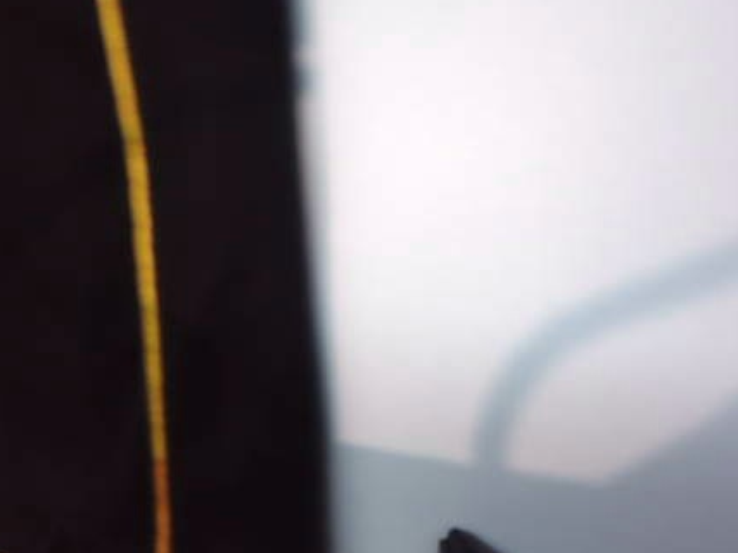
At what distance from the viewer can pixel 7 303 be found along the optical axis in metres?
0.156

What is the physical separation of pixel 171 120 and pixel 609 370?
0.240 ft

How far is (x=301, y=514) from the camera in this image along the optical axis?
12.6 cm

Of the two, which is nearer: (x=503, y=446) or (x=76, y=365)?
(x=503, y=446)

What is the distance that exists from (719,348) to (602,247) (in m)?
0.016

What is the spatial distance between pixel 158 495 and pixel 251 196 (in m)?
0.062

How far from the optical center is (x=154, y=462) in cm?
14.2

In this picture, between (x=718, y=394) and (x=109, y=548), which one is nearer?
(x=718, y=394)

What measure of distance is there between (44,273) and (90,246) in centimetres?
1.6

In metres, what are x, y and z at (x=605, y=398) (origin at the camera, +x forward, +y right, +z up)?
(0.096, 0.028, -0.014)

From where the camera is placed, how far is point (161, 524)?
0.145 meters

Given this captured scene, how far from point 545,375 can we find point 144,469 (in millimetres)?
81

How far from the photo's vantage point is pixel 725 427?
0.090m

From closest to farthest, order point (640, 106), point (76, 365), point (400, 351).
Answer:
point (640, 106)
point (400, 351)
point (76, 365)

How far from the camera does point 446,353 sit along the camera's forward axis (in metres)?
0.106

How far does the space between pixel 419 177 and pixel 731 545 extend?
56 millimetres

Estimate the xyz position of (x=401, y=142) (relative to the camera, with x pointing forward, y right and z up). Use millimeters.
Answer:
(103, 4, 18)

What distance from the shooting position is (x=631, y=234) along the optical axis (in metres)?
0.090

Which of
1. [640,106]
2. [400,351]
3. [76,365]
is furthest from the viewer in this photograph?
[76,365]

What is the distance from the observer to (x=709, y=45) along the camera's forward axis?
8.1 cm

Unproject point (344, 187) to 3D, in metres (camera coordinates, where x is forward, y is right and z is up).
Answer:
(0.109, -0.003, 0.012)

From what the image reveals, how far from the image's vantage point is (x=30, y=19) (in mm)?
132

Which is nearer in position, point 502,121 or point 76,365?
point 502,121
